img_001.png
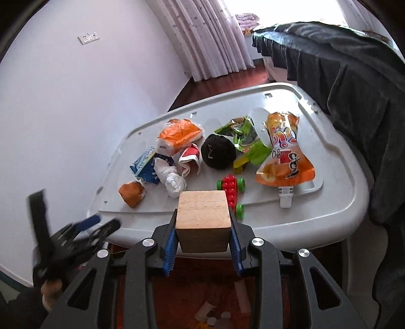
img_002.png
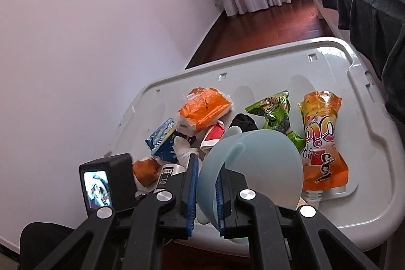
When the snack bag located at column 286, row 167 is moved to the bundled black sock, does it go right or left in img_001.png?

left

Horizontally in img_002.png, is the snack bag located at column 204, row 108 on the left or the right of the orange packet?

left

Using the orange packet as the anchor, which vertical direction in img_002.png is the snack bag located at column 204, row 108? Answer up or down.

up

